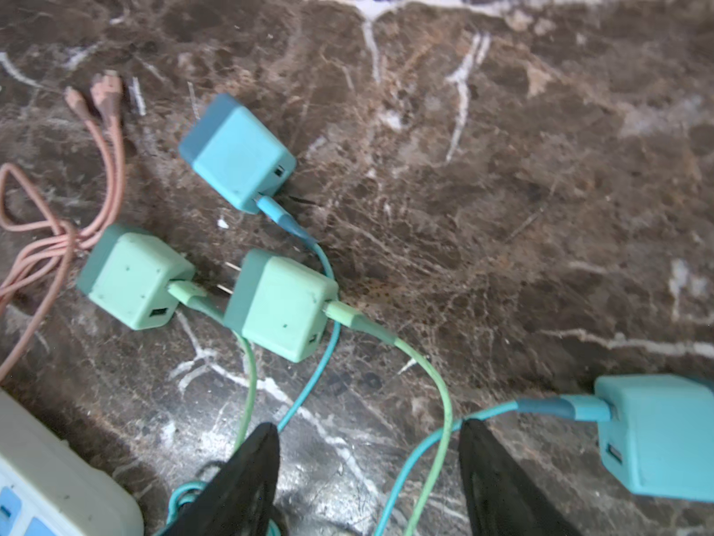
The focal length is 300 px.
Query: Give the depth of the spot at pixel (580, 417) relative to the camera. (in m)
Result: 0.128 meters.
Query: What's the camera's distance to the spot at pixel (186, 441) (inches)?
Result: 7.2 inches.
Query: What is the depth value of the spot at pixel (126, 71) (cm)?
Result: 20.7 centimeters.
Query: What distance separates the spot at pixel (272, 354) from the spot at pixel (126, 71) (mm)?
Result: 202 millimeters.
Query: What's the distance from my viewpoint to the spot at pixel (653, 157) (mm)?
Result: 145 millimeters.
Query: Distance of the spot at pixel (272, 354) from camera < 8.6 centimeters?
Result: No.
